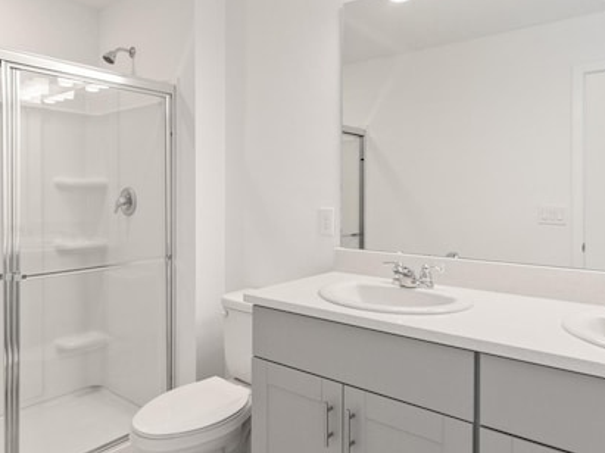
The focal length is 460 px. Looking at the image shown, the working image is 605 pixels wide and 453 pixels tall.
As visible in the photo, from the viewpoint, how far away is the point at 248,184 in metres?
2.39

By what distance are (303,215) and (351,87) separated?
0.63 meters

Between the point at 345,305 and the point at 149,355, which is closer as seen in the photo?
the point at 345,305

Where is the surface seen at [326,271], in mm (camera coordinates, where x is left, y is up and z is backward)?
(-111, -200, -2087)

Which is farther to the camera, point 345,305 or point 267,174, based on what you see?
point 267,174

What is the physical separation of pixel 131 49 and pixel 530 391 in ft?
8.60

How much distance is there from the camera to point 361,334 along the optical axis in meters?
1.31

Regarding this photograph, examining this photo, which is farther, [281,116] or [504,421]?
[281,116]

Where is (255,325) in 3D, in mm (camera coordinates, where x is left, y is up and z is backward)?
(157, -334, -1578)

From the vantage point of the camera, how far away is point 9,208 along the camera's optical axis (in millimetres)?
1966

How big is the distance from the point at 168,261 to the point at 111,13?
5.27 feet

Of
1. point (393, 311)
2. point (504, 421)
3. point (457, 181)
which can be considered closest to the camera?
point (504, 421)

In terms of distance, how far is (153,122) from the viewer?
7.96 ft

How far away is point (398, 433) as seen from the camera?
1.24 m

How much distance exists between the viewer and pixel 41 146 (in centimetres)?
217

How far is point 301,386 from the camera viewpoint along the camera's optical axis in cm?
145

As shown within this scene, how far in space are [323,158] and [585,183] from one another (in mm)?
1055

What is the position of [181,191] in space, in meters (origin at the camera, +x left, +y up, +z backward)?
(0.63, 0.19, -2.44)

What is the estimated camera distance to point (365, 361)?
1.30 m

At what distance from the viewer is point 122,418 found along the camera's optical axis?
2.48 metres

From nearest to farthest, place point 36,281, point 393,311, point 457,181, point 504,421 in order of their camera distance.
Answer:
point 504,421 < point 393,311 < point 457,181 < point 36,281

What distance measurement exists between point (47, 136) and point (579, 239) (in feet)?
7.44

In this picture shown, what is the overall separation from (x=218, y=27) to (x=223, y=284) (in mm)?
1382
